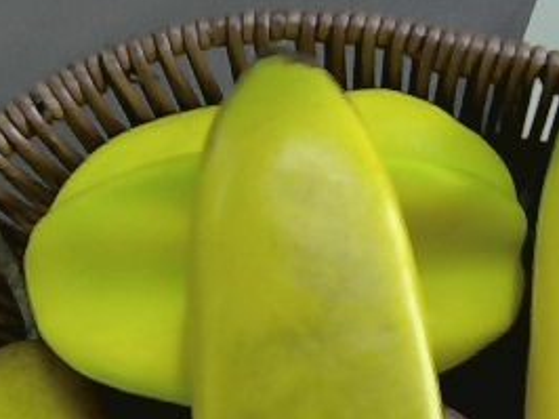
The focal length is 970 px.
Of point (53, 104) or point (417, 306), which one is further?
point (53, 104)

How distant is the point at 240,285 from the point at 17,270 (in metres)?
0.104

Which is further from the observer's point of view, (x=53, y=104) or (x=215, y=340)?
(x=53, y=104)

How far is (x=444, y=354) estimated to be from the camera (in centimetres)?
17.4

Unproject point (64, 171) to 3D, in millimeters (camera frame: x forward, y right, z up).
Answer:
(221, -49, 8)

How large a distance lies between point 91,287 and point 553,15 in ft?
0.451

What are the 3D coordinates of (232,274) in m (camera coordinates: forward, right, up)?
(0.133, -0.007, -0.009)

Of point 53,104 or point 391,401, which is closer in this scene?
point 391,401

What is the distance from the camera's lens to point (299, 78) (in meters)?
0.149

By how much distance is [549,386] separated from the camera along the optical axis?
155 millimetres

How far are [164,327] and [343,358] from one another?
0.061m

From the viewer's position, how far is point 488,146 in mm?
199

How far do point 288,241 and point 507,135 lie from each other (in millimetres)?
97

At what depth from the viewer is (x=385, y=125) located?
0.191m

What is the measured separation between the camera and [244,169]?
0.451 feet

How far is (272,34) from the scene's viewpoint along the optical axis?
0.211m

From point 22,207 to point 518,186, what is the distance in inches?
4.35

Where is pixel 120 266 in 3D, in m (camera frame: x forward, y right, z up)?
(0.183, -0.030, -0.011)

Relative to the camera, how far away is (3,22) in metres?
0.265

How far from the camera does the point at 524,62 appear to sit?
20.4 cm
